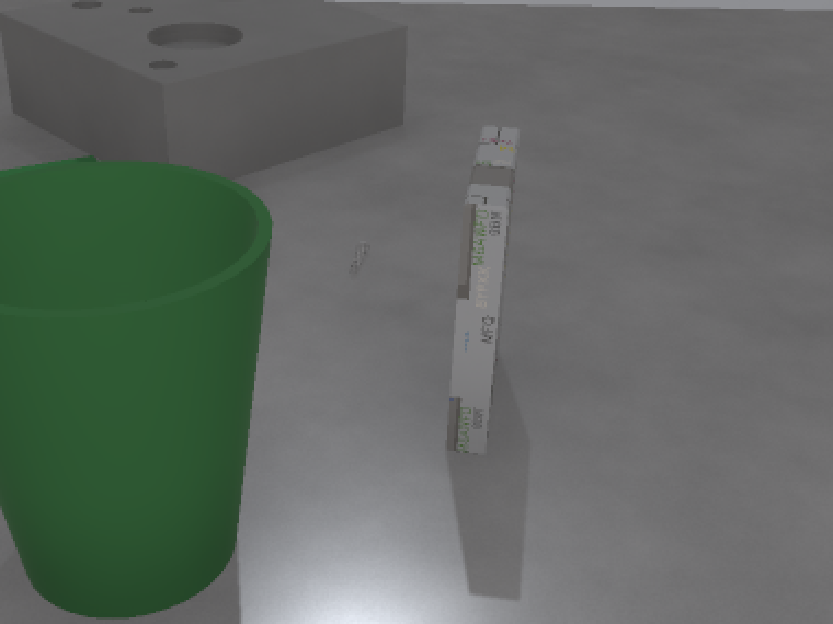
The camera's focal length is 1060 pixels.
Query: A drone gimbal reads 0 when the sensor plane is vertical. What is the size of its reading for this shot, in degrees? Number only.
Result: 30
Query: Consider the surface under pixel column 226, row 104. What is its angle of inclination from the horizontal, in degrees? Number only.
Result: 90
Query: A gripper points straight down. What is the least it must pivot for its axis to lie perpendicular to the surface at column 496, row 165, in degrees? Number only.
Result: 0
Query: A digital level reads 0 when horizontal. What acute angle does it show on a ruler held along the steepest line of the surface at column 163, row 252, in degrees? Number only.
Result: 82
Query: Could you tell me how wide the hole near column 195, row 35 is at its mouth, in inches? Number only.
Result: 1.7
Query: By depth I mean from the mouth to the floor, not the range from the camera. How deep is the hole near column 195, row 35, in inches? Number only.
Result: 0.3
